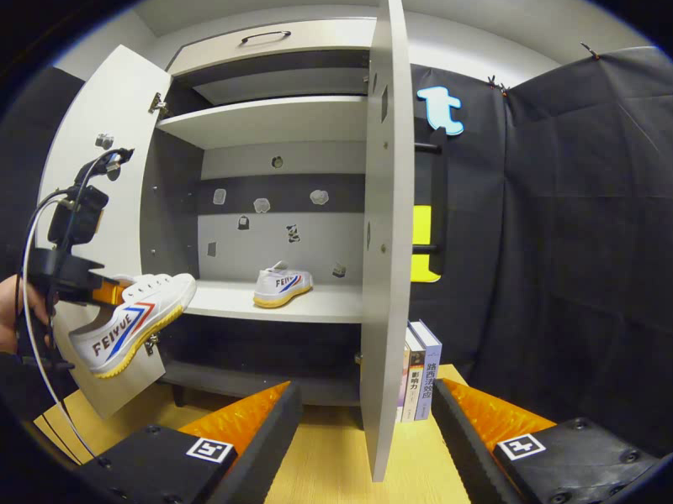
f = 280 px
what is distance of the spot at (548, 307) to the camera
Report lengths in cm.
Depth: 69.9 centimetres.
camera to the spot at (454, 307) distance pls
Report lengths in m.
It's roughly 0.969 metres from the lens.
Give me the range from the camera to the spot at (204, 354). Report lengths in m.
It's about 0.603 metres away.
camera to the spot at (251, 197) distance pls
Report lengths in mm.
720 millimetres, roughly.
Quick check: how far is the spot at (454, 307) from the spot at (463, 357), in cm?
Approximately 30.5 centimetres.
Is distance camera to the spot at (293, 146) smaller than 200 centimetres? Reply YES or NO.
YES
